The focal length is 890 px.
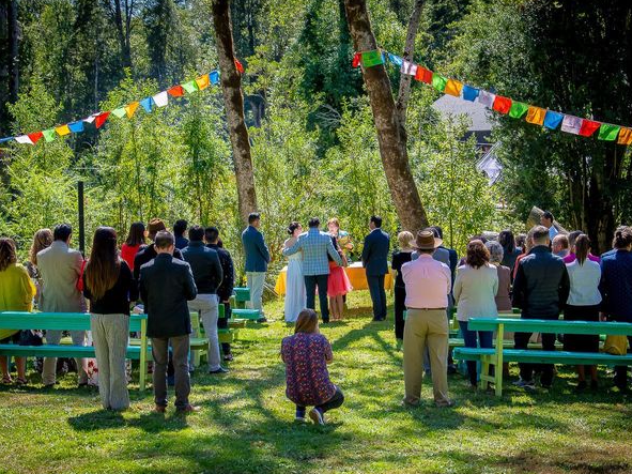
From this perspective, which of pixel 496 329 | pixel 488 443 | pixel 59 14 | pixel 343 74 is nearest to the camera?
pixel 488 443

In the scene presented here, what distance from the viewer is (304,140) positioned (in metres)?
25.1

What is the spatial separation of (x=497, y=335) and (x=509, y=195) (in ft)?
56.9

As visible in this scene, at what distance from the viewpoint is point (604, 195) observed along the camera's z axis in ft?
75.0

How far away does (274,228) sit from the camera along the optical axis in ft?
74.6

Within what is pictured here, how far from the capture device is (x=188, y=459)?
7111 millimetres

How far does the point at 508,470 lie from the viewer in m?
6.78

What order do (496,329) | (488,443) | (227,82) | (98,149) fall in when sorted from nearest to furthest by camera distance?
(488,443)
(496,329)
(227,82)
(98,149)

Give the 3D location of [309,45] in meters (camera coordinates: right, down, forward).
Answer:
(-0.33, -9.79, 45.80)

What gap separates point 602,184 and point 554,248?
41.9 feet

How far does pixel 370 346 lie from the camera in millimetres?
13040

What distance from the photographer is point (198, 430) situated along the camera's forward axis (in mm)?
8107

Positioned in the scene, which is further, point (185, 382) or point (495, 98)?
point (495, 98)

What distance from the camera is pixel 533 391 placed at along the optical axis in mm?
10019

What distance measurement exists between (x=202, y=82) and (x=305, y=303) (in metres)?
5.74

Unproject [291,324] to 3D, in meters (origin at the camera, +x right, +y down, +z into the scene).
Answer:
(-0.43, 1.52, 15.51)

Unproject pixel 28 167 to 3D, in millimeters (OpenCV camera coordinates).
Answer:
(-8215, -1985, 25557)

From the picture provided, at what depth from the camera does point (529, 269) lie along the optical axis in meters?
10.00

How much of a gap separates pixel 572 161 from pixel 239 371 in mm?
15068

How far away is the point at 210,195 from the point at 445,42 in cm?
3939

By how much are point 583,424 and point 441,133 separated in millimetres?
14739

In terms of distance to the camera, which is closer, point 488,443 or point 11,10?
point 488,443

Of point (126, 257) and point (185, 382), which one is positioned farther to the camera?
point (126, 257)
